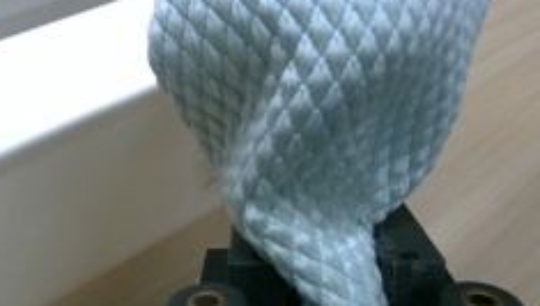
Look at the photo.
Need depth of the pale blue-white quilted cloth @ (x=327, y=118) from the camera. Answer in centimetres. 7.1
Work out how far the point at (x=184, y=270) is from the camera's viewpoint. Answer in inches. 7.3
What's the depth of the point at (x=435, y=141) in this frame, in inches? 3.4
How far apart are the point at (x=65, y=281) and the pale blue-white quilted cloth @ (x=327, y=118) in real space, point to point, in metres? 0.146
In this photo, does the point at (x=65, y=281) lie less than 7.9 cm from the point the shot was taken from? no
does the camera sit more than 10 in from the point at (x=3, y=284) no
